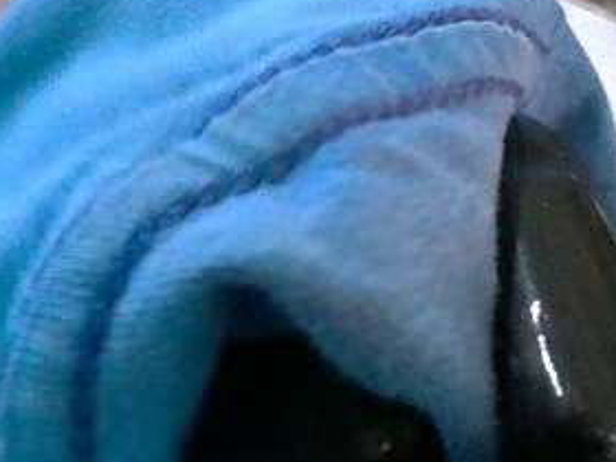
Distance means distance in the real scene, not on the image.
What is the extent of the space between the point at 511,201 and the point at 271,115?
0.020 meters

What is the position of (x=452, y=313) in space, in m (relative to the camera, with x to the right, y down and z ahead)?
(0.010, 0.006, 0.062)

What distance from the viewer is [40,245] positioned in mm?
65

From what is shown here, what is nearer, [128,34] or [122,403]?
[122,403]

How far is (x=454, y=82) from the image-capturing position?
74 mm

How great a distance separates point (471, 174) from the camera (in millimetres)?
69

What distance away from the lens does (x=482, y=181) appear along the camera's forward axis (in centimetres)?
7.0

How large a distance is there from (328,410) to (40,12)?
5.4 centimetres

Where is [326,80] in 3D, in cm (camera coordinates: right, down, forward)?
(0.2, -1.2, 6.9)

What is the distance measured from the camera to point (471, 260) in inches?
2.55

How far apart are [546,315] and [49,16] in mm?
59

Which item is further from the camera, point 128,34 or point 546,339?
point 128,34

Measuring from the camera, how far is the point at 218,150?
65 mm

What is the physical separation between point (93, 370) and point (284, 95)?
0.92 inches

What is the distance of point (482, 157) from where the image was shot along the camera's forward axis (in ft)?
0.234

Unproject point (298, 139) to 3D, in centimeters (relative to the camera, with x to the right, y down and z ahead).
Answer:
(-0.1, -0.7, 6.7)

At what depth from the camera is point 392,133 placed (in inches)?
2.66

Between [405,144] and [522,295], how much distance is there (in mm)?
14

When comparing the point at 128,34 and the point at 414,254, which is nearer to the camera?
the point at 414,254

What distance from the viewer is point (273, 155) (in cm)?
6.6
